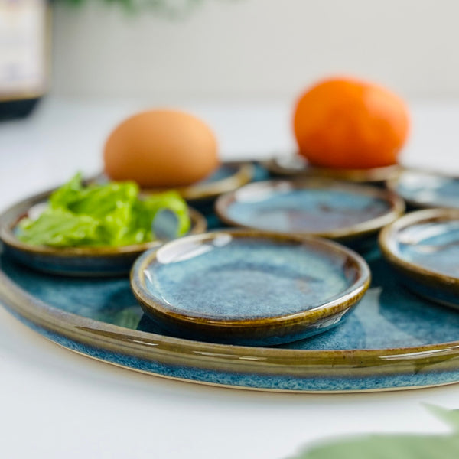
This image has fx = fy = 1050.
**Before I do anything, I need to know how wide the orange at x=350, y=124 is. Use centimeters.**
about 6.3cm

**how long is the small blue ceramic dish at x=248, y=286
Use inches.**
about 3.7in

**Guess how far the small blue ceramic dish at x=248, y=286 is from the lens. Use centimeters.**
about 42.7cm

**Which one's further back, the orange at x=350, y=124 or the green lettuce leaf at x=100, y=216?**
the orange

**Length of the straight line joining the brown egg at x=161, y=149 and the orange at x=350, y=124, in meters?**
about 0.107m

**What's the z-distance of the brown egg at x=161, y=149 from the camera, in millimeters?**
about 542mm

